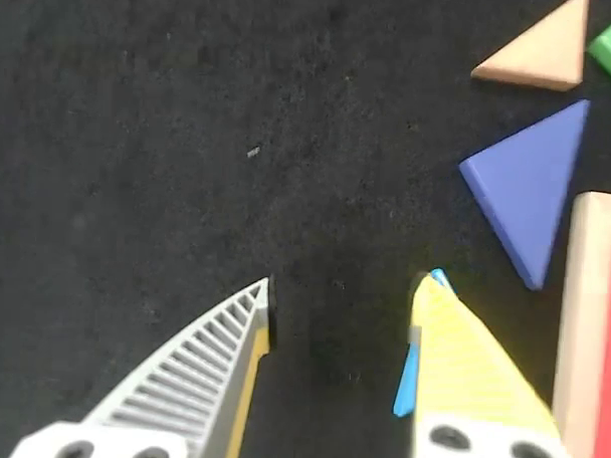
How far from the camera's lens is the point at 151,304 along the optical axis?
0.499ft

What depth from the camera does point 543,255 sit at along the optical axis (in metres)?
0.149

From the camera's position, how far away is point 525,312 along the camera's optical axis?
0.154 meters

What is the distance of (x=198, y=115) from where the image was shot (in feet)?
0.522

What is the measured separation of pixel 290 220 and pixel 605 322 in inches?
4.20

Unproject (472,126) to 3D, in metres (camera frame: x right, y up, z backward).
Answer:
(0.058, 0.036, -0.161)

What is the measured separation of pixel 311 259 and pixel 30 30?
0.129 m

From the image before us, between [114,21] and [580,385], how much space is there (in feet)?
0.651

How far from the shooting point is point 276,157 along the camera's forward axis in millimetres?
158

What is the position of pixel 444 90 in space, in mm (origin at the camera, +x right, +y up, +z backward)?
(49, 49, -162)

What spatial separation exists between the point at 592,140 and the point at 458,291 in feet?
0.235

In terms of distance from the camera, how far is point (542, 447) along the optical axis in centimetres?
7.2

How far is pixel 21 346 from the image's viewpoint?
15.0 cm

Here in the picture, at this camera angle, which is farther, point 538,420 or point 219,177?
point 219,177

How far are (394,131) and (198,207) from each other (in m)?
0.073

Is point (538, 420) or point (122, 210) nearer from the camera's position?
point (538, 420)

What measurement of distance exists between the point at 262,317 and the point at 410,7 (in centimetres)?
12.3

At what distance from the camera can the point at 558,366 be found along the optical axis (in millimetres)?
150

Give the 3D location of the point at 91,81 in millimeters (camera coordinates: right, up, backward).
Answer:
(-75, 52, -159)

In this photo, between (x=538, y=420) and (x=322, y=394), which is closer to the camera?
(x=538, y=420)

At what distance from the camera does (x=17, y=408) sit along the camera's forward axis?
148 mm
